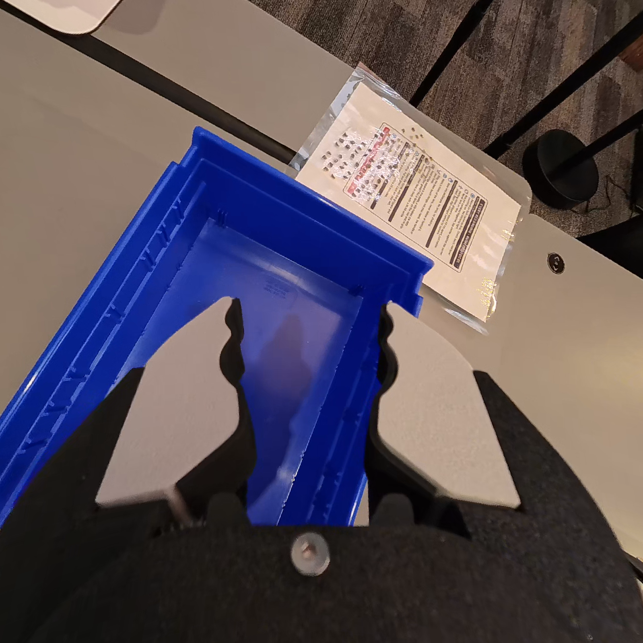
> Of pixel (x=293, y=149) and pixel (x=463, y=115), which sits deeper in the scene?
Pixel (x=463, y=115) is further away.
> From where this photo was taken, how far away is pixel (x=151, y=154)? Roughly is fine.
Its depth is about 32cm.
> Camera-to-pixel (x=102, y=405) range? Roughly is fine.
Pixel (x=102, y=405) sits about 8cm away.
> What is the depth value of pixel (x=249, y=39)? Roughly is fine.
The camera is 38cm from pixel (x=249, y=39).
